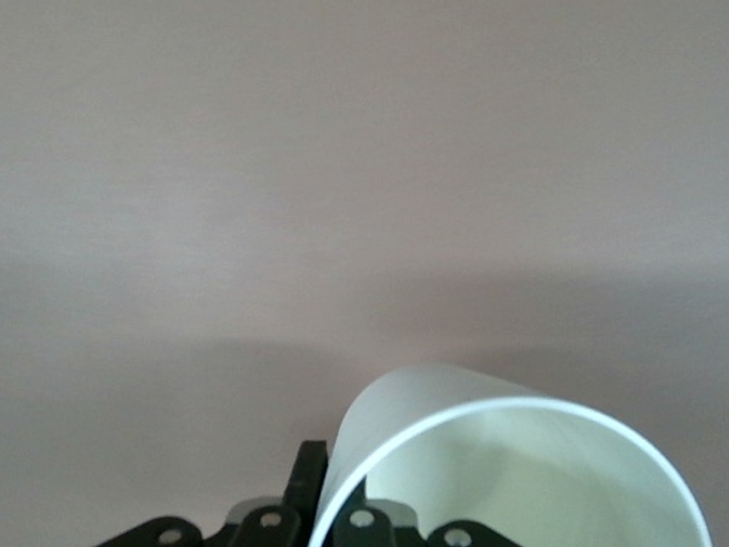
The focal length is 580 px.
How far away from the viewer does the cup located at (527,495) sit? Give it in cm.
18.4 centimetres.

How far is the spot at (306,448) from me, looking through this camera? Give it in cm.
15.8 centimetres.

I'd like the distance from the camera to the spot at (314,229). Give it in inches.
10.3 inches.

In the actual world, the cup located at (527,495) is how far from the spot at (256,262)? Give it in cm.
15.0 centimetres.

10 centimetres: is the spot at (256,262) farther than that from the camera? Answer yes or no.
Yes.

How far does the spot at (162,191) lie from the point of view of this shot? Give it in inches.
10.3 inches.

